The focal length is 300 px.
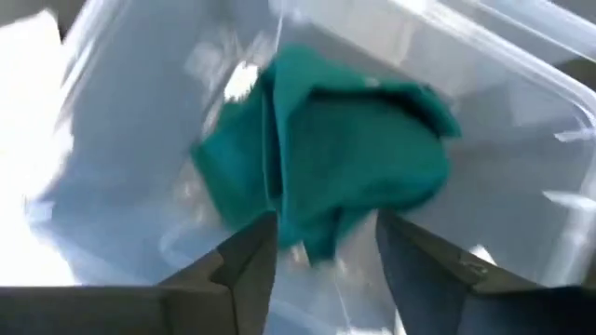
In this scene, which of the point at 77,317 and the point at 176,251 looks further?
the point at 176,251

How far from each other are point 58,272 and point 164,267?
0.298 ft

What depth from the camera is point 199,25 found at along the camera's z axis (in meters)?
0.28

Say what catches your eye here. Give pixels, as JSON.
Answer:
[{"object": "green towel", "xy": [345, 153]}]

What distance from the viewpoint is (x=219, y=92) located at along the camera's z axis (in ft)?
0.92

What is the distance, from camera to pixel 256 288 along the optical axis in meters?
0.08

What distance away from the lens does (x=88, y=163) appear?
0.27 metres

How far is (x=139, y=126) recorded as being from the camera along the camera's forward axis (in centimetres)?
27.4

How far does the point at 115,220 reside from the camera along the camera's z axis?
0.881 ft

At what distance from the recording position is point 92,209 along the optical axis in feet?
0.88

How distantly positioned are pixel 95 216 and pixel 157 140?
8.7cm

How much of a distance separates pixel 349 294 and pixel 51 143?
285 millimetres

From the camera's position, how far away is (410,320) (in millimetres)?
81

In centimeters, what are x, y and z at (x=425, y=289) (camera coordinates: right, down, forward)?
(3.0, 2.9, 7.3)

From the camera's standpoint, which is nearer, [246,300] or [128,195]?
[246,300]

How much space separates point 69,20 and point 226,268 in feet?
1.07

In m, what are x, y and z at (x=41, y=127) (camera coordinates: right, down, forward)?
(-0.220, -0.036, 0.253)

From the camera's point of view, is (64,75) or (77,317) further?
(64,75)
